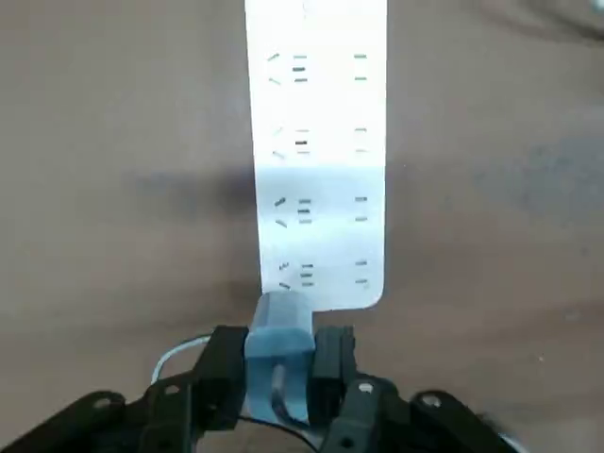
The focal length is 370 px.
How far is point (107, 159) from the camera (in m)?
0.23
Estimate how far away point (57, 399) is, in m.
0.26
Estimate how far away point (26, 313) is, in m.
0.25
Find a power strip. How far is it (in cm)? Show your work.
Position in the image: (315, 51)
Opposite edges: (254, 155), (384, 155)
Apparent size = 384 − 254 = 130 px
Real size ≈ 7.8 cm
Depth = focal length × real size ÷ apparent size = 370 × 7.8 ÷ 130 = 22.2 cm
